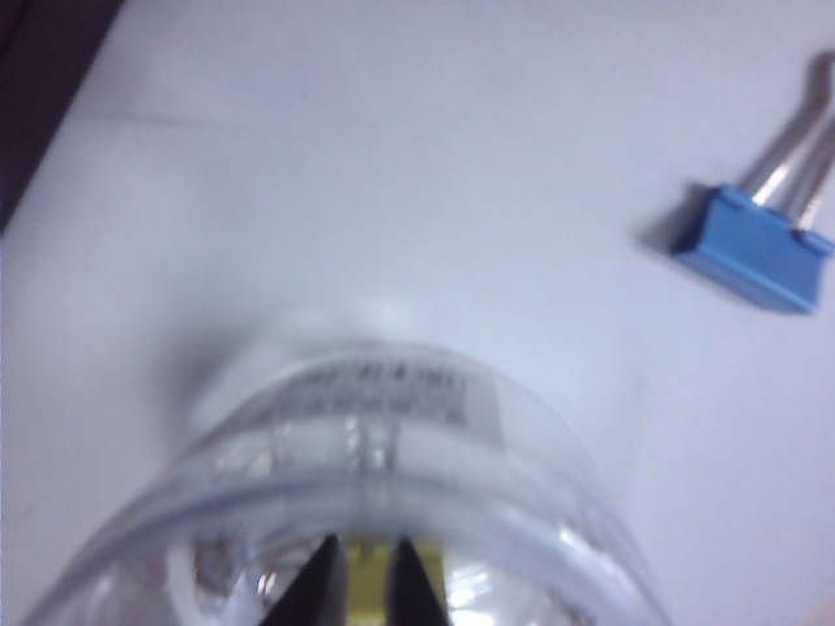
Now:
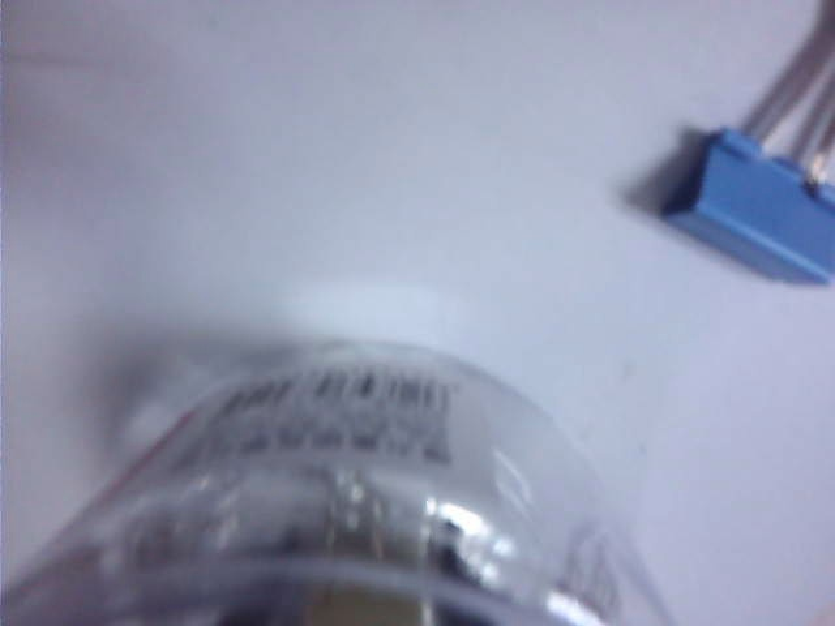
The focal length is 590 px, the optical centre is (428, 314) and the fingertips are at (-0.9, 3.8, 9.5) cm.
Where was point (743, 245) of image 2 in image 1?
[739, 280]
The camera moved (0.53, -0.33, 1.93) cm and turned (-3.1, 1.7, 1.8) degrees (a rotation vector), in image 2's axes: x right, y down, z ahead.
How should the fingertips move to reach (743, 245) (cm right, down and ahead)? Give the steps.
Match in image 1: (739, 280)
Lens distortion: small
Without the rotation = (739, 280) rotated by (3.1, -1.7, -1.8) degrees = (717, 239)
Parallax in x = 717 - 743 = -26 px
Pixels from centre = 717 - 428 = 289 px
Depth = (focal length * move right - pixels from centre * move ahead) / parallax = (590 * 0.53 - 289 * 1.93) / (-26) = (312.7 - 557.77) / (-26) = -245.07 / (-26) = 9.4 cm
Right of the camera = (x - centre x) * depth / focal length = (743 - 428) * 9.4 / 590 = 5.0 cm
Down from the camera = (y - centre y) * depth / focal length = (245 - 314) * 9.4 / 590 = -1.1 cm
From the fingertips = (right, down, depth) - fingertips = (5.0, -1.1, 9.4) - (-0.9, 3.8, 9.5) = (5.9, -4.9, -0.1) cm
Between the fingers? no
